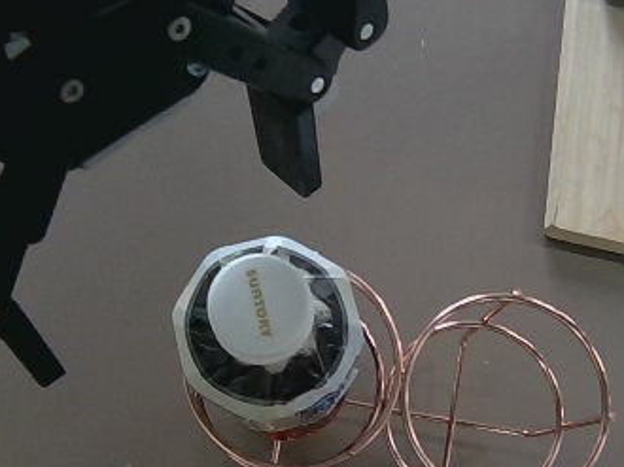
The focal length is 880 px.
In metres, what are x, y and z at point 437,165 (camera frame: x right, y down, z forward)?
(0.075, -0.041, 0.528)

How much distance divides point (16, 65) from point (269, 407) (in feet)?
0.647

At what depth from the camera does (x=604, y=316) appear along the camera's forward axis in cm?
50.7

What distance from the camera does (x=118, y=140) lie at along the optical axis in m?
0.201

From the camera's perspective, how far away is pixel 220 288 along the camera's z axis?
31.8 centimetres

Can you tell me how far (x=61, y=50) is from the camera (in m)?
0.182

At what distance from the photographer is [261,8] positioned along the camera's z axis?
0.550m

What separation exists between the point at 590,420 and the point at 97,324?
27.5cm

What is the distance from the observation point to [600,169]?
52.9 centimetres

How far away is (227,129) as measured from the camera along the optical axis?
1.702 feet

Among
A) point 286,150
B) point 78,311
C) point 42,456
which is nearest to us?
point 286,150

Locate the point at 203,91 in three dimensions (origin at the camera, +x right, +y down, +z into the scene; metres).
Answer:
(-0.063, -0.082, 0.524)

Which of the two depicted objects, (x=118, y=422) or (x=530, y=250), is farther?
(x=530, y=250)

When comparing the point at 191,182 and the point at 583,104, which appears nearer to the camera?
the point at 191,182

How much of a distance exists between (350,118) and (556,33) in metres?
0.154

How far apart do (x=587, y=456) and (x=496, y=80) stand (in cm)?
23.7

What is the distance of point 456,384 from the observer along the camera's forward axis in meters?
0.480

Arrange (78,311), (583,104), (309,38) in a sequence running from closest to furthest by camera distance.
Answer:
1. (309,38)
2. (78,311)
3. (583,104)

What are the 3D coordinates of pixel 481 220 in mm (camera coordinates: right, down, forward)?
(100, -8, 519)

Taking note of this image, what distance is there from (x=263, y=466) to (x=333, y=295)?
0.447ft

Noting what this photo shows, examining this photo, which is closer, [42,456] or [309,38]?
[309,38]

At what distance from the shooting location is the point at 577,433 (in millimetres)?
480

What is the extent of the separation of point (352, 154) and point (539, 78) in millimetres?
135
